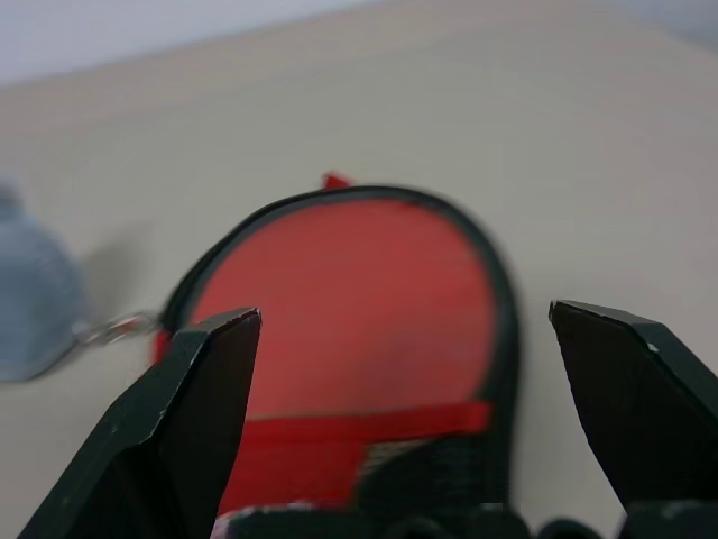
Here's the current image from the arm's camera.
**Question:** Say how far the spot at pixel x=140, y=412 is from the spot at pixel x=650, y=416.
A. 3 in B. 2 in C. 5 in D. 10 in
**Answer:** A. 3 in

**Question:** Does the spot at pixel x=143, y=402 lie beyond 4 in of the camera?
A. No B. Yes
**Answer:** A. No

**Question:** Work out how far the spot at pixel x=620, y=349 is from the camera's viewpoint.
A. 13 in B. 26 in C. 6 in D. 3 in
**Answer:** D. 3 in

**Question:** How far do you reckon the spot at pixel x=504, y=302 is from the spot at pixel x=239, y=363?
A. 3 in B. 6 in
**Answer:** B. 6 in

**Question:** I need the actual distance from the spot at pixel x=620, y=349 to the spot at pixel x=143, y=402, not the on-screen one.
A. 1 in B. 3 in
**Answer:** B. 3 in

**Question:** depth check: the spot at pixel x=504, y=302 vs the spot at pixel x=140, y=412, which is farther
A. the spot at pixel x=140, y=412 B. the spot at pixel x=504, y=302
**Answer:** B. the spot at pixel x=504, y=302

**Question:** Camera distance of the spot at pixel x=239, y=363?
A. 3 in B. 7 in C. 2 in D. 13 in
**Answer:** A. 3 in

